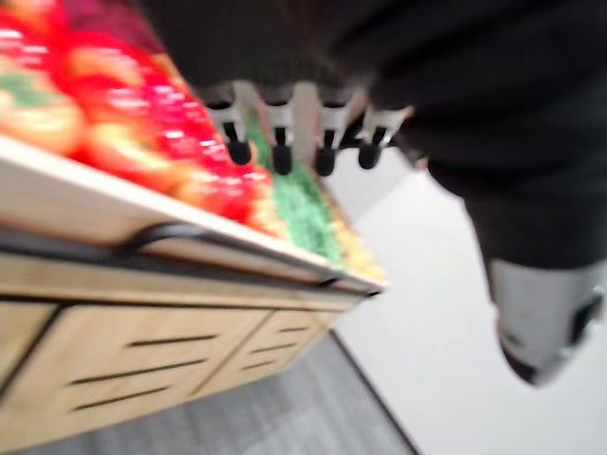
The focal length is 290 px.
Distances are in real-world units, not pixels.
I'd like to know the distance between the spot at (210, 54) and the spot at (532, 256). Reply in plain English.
The Euclidean distance from the spot at (210, 54) to the spot at (532, 256) measures 13.4 cm.
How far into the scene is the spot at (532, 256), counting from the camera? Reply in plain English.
Measured from the camera, the spot at (532, 256) is 11.7 cm away.
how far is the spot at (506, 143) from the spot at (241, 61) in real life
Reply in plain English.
The spot at (241, 61) and the spot at (506, 143) sit about 7.0 cm from each other.
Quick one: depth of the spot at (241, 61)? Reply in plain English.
From the look of it, the spot at (241, 61) is 6.3 cm from the camera.
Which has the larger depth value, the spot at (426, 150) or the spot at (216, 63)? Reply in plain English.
Comparing the spot at (216, 63) and the spot at (426, 150), the more distant object is the spot at (426, 150).
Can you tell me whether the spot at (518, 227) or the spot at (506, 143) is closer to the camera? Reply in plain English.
In this photo, of the spot at (518, 227) and the spot at (506, 143), the one closer to the camera is the spot at (506, 143).
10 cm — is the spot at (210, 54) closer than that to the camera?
yep
